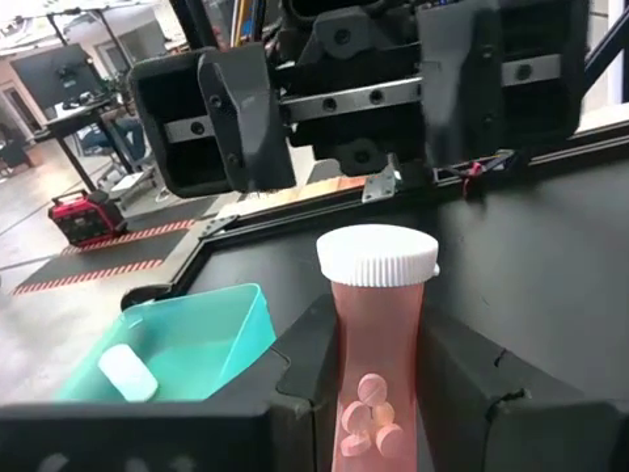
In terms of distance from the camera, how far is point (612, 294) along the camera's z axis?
0.36m

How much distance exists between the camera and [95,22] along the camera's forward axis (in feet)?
14.00

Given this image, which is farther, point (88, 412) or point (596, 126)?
point (596, 126)

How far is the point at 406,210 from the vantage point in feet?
1.98

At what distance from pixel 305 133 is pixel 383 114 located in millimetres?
36

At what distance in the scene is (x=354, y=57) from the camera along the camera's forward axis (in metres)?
0.18

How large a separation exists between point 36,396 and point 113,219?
170.3 cm

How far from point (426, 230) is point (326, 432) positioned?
491 millimetres

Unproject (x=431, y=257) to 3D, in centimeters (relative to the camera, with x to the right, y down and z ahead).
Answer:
(2.4, 0.4, 8.7)

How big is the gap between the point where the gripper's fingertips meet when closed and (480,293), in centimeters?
34.4

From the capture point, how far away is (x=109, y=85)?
3.96 metres

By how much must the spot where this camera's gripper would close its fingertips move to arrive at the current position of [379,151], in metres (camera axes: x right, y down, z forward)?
(0.014, -0.059, 0.088)

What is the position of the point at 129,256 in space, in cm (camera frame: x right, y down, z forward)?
(-127.9, 14.1, 299.8)

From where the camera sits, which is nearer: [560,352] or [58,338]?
[560,352]

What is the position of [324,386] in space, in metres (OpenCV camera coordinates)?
(0.002, 0.025, 0.069)

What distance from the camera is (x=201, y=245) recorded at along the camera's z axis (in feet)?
2.34

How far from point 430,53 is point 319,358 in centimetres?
12.2

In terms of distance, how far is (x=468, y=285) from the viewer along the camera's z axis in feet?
1.42

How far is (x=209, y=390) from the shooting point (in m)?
0.44

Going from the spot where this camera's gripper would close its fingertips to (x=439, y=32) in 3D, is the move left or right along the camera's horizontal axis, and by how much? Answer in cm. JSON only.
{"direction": "right", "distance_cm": 2.9}

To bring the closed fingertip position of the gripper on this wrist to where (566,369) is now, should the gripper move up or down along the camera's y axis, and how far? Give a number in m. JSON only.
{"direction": "down", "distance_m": 0.083}

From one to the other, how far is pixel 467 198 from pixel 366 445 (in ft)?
1.75

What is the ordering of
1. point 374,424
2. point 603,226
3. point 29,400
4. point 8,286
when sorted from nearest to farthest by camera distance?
point 374,424 < point 603,226 < point 29,400 < point 8,286

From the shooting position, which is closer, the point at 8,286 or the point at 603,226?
the point at 603,226

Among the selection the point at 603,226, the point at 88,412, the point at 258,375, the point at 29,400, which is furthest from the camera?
the point at 29,400

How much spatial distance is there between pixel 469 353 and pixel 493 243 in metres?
0.44

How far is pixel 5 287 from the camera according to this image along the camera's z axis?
3.29 m
